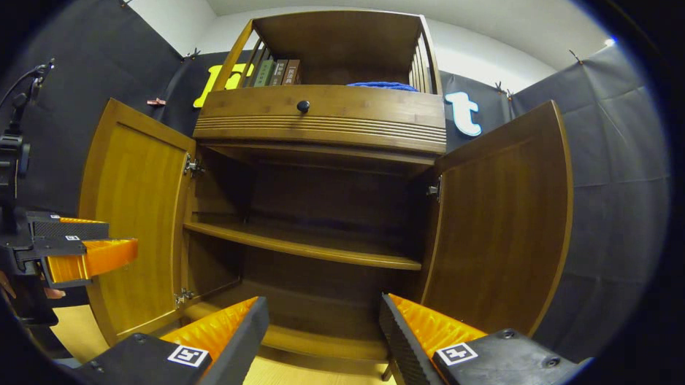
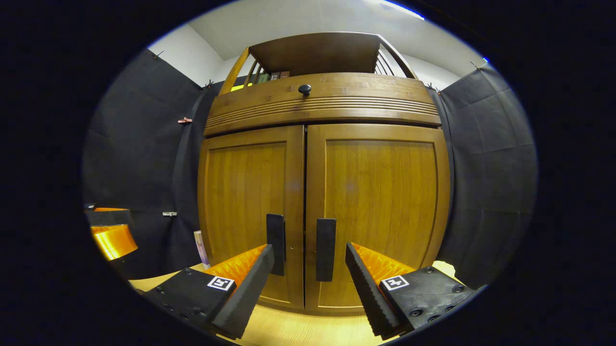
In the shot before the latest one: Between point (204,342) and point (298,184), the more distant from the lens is point (298,184).
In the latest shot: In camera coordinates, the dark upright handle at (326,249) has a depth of 220 mm.
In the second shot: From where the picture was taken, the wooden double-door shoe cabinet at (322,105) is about 266 mm away.
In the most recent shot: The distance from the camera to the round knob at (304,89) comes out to 258 mm.
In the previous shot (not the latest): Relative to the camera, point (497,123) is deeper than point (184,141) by 592 mm.
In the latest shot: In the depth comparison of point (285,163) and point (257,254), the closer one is point (257,254).
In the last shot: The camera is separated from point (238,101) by 308 mm.
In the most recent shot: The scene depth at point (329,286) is 238 mm.
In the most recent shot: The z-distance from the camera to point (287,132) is 276 mm.
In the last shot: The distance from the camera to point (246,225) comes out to 279 mm.
